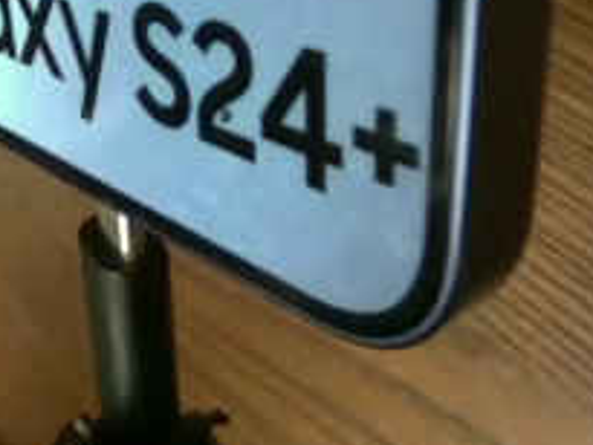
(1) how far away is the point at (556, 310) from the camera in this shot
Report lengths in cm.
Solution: 19.4 cm
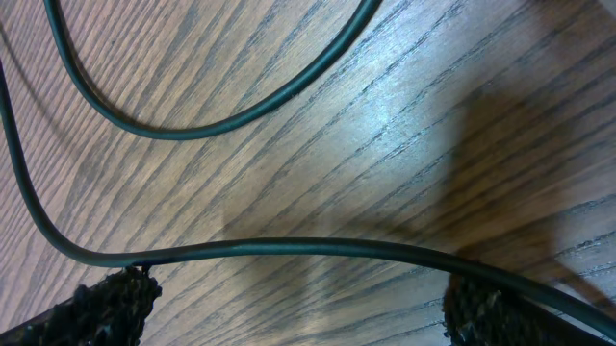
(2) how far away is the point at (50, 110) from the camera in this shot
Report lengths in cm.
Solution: 15.5 cm
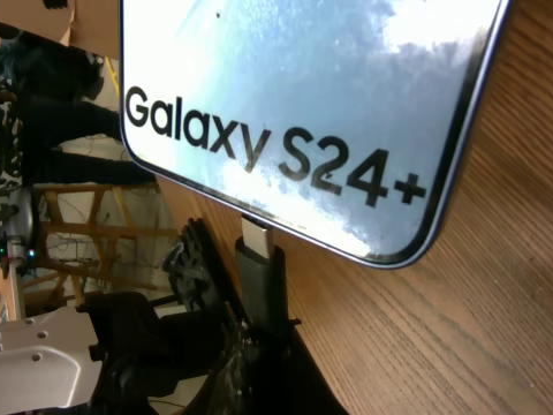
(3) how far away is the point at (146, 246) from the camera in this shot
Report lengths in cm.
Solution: 223.4 cm
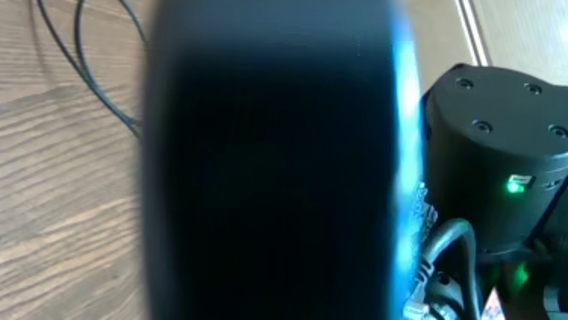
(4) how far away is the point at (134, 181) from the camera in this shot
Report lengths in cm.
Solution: 51.9 cm
